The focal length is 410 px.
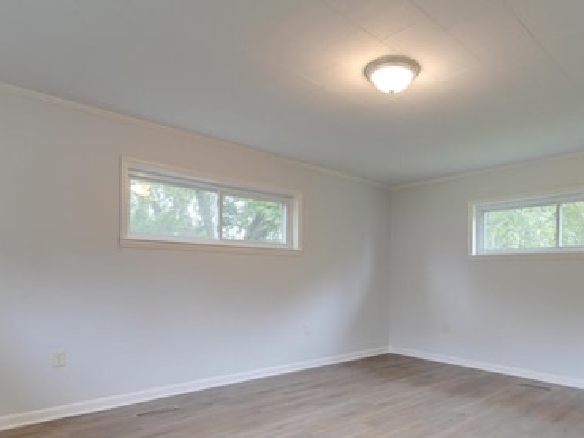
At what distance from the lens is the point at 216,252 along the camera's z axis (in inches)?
162

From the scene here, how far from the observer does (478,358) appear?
14.8 ft

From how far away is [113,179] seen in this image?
3642 mm

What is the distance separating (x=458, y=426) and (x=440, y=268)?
2645 mm

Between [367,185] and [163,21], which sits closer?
[163,21]

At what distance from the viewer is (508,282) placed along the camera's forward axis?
171 inches

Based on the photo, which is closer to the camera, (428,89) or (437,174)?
(428,89)

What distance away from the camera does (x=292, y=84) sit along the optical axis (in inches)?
116

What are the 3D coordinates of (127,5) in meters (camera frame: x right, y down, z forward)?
(-0.77, -1.00, 2.26)

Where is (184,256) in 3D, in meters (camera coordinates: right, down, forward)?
(-0.98, 0.39, 3.92)

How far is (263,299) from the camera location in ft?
14.4

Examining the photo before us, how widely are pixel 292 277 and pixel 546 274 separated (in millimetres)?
2798

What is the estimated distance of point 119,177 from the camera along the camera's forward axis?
12.0 ft

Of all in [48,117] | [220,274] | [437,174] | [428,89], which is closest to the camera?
[428,89]

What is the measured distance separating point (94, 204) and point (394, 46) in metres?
2.58

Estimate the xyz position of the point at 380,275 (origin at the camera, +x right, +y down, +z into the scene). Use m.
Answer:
(1.28, 0.84, 5.61)

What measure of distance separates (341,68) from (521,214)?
3070 millimetres

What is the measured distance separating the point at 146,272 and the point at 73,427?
131 centimetres

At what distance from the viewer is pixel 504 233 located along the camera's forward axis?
15.1 ft

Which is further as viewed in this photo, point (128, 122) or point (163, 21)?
point (128, 122)

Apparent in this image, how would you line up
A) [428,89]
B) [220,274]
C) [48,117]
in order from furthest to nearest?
[220,274], [48,117], [428,89]

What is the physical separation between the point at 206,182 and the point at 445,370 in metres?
3.37

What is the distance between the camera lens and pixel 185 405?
3350mm
